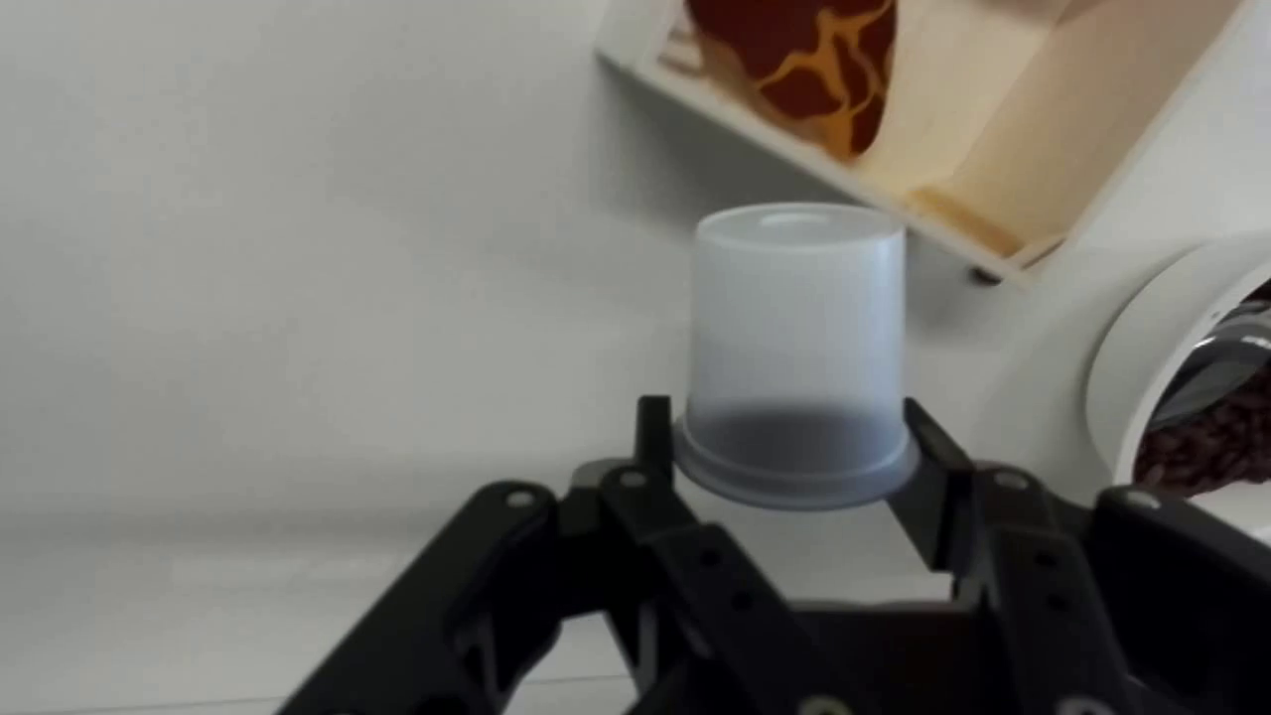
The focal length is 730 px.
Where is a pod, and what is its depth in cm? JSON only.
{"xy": [797, 318], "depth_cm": 13.7}
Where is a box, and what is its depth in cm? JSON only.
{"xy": [1082, 110], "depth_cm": 20.6}
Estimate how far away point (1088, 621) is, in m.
0.084
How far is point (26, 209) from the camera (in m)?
0.202
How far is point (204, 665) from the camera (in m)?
0.282
